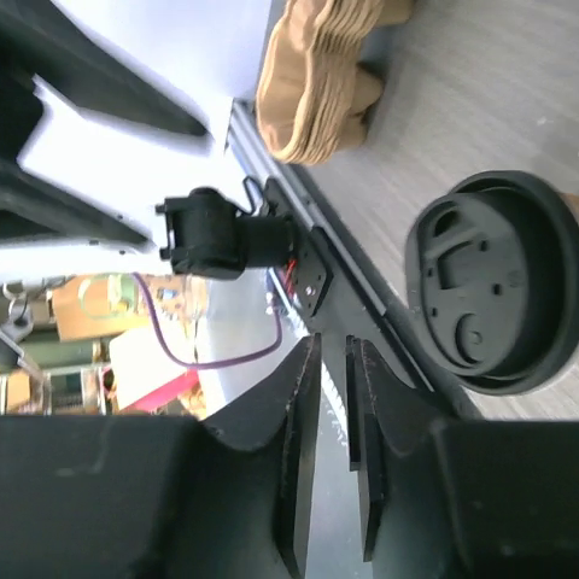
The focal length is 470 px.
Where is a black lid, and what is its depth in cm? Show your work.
Location: (498, 268)
Opposite edges: (490, 173), (507, 393)
Size in pixels = √((507 − 490)² + (393 − 173)²) = 221 px
Physical size ≈ 8.4 cm
Distance = focal length × physical size ÷ size in pixels = 470 × 8.4 ÷ 221 = 17.9 cm
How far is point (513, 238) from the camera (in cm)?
16.3
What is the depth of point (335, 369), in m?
0.49
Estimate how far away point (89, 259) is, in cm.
44.3
